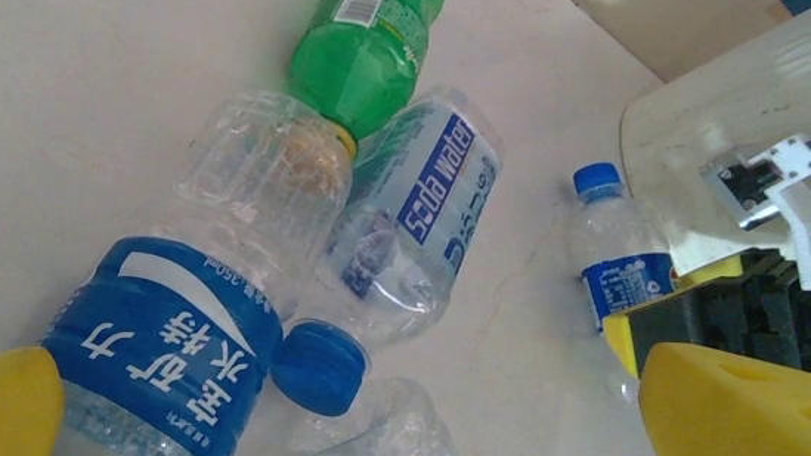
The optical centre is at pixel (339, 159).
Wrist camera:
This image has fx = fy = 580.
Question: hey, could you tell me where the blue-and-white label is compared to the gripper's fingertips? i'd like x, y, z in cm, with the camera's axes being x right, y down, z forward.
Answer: (3.1, -1.4, 13.9)

